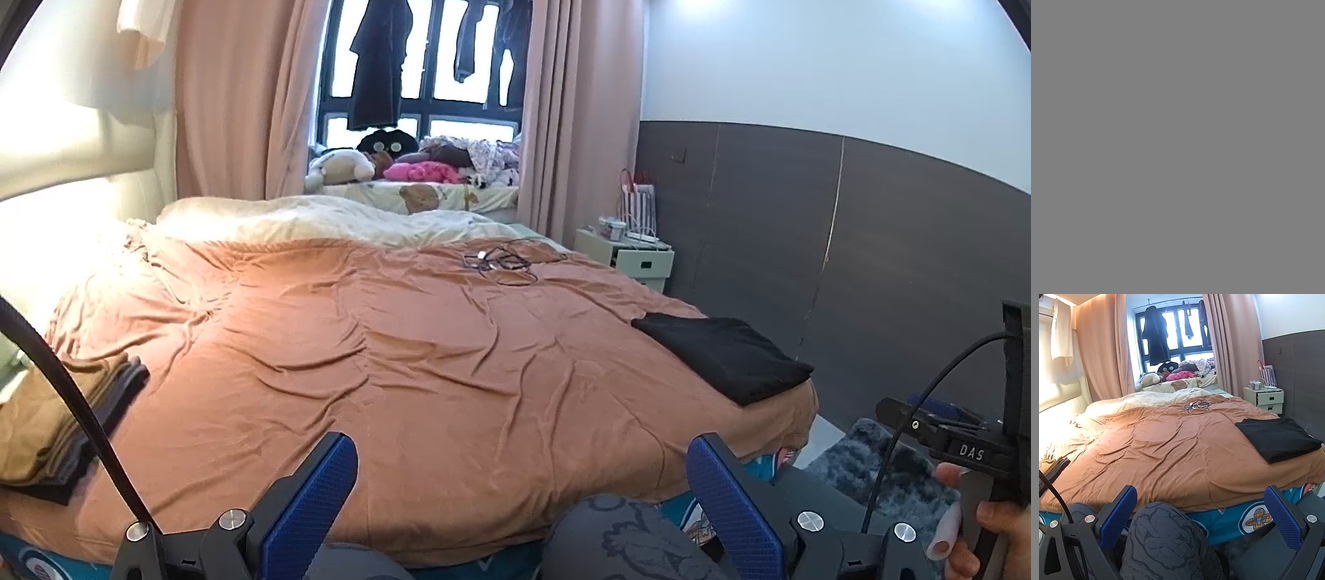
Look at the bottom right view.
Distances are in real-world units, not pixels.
[INFO] the spot at <1128, 482> / the spot at <1317, 370> distance: 1773 mm
[INFO] closer one (the spot at <1299, 419>, the spot at <1128, 482>): the spot at <1128, 482>
[INFO] camera range to the spot at <1317, 370>: 980 mm
[INFO] the spot at <1299, 419> → the spot at <1304, 388> length: 388 mm
